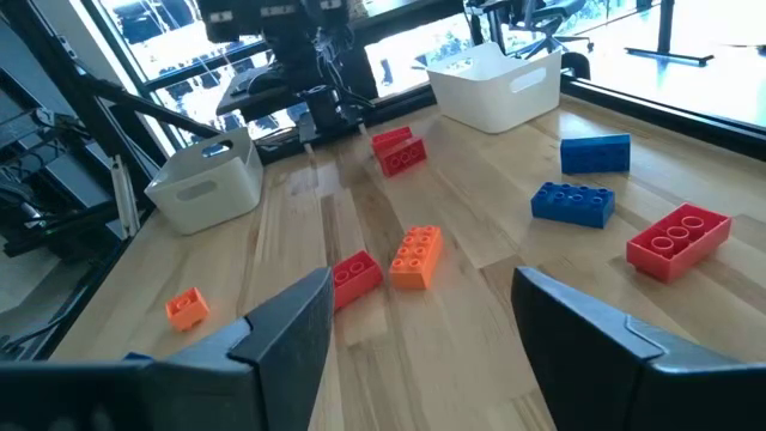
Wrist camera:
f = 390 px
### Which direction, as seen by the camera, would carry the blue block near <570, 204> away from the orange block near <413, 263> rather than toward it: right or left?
right

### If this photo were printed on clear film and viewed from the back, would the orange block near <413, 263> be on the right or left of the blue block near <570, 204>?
right

